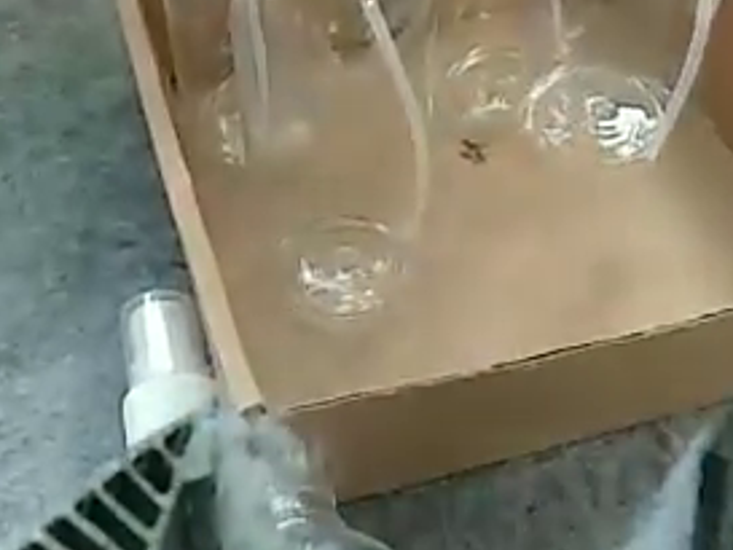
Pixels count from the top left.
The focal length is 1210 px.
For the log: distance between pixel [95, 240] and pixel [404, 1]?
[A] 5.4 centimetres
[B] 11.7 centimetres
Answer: B
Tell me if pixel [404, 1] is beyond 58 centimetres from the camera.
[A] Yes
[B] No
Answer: B
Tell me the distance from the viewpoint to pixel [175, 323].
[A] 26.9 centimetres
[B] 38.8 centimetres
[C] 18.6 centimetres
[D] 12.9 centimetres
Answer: A
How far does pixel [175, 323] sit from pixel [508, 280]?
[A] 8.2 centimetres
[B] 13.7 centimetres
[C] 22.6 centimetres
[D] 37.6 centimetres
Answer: A
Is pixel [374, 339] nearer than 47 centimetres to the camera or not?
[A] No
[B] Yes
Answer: B
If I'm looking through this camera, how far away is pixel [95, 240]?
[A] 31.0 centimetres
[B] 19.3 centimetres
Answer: A
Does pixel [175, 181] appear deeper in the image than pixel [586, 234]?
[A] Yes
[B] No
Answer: B
